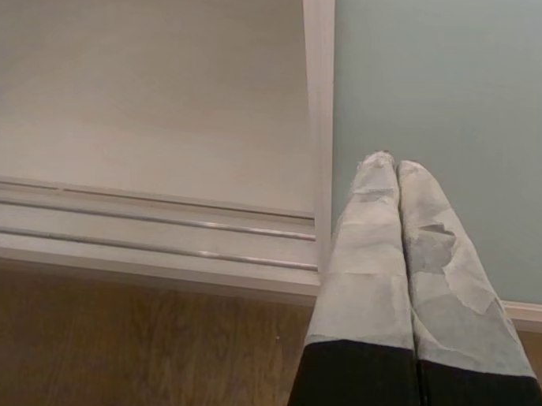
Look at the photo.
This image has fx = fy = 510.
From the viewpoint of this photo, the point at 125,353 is seventy-one centimetres away.
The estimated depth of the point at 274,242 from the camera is sixty-nine centimetres.
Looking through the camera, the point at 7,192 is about seventy-five centimetres away.
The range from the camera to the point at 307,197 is sixty-nine centimetres.
